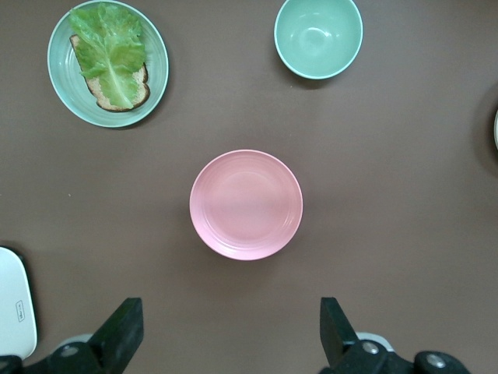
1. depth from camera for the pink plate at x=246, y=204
551 mm
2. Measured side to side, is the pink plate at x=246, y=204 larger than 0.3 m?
no
